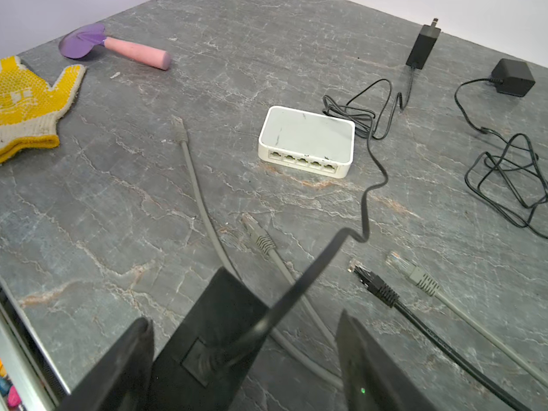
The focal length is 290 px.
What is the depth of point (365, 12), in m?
0.580
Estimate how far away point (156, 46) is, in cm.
49.2
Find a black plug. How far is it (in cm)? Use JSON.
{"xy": [427, 38], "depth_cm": 43.0}
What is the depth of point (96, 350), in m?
0.222
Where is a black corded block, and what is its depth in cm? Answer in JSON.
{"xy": [513, 77], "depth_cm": 40.7}
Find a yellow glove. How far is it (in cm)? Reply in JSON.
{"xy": [11, 106], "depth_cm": 37.7}
